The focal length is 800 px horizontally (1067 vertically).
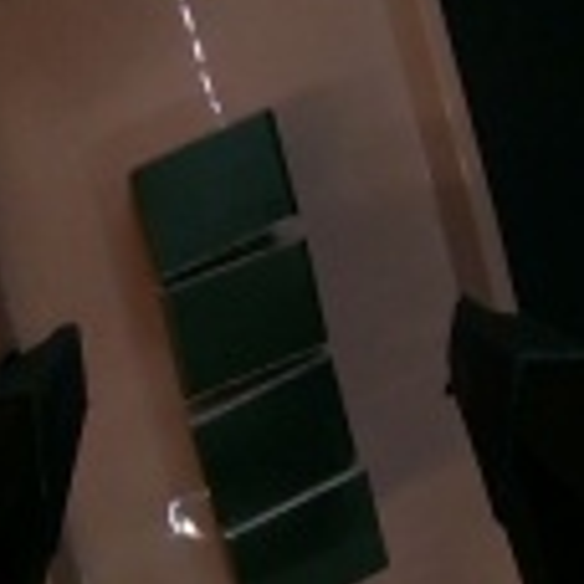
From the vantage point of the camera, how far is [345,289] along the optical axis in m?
0.240

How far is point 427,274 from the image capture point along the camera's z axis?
0.807ft

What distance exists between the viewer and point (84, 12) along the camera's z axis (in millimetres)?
219

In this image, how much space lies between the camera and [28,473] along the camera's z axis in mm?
114

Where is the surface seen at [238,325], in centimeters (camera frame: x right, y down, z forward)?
(-1.4, 0.6, 20.1)

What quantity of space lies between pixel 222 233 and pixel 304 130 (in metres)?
0.045

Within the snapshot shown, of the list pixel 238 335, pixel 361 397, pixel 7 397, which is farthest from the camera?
pixel 361 397

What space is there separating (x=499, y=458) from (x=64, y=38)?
14.8cm

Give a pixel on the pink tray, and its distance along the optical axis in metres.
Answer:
[58,69], 0.217 metres

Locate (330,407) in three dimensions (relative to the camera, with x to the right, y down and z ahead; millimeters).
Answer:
(9, 22, 205)

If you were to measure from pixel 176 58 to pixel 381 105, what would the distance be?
2.44 inches

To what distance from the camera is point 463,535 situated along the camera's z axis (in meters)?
0.251

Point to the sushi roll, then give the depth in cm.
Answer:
(253, 366), 20.1 cm

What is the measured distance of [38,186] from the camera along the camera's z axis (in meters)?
0.217

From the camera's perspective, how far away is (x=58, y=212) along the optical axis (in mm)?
218

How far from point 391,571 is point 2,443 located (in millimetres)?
166

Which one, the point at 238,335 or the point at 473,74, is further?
the point at 473,74

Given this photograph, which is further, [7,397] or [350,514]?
[350,514]

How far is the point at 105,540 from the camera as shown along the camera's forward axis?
22.4cm
